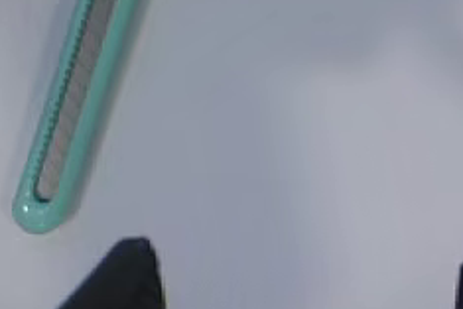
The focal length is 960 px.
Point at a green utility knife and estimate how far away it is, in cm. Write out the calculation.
Position in the image: (77, 103)
Edges: (74, 12), (132, 30)
Size in the image = √((132 − 74)² + (30 − 12)²) = 61 px
True size ≈ 1.7 cm
Depth = focal length × true size ÷ size in the image = 960 × 1.7 ÷ 61 = 26.8 cm
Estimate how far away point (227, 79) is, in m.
0.284
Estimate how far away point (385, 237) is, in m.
0.283
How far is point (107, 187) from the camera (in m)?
0.288
